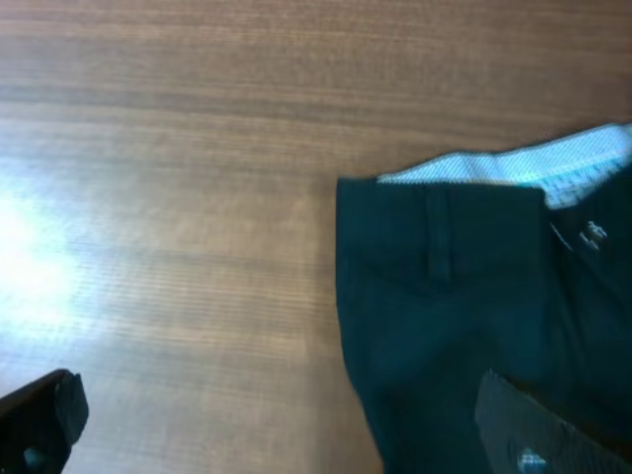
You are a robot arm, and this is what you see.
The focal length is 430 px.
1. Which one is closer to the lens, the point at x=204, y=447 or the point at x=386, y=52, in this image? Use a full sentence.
Depth-wise, of the point at x=204, y=447 and the point at x=386, y=52, the nearer is the point at x=204, y=447.
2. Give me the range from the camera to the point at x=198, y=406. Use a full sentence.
Along the camera's viewing axis, the point at x=198, y=406 is 23.8cm out.
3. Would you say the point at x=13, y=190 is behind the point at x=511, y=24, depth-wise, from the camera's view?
No.
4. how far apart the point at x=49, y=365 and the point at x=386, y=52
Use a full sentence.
Measured point to point, the point at x=49, y=365 and the point at x=386, y=52 are 29.0cm apart.
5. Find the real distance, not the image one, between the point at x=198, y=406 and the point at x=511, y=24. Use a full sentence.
Going straight from the point at x=198, y=406 to the point at x=511, y=24 covers 31.8cm.
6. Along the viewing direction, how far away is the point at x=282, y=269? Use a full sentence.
In this image, the depth of the point at x=282, y=269 is roughly 25.7cm.
